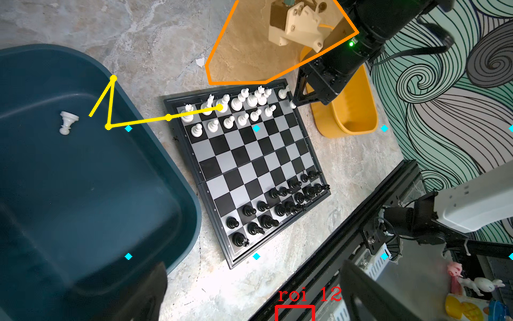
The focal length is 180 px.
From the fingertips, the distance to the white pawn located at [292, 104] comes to 323 mm.
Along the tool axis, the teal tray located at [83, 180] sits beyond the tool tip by 128 mm.
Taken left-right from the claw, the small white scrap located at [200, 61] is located 88 mm left.
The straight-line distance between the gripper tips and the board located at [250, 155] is 224 mm.
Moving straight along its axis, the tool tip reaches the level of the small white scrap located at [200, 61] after 304 mm.
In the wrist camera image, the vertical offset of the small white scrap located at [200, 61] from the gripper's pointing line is 97 mm up.
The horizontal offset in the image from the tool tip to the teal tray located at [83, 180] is 203 mm left.
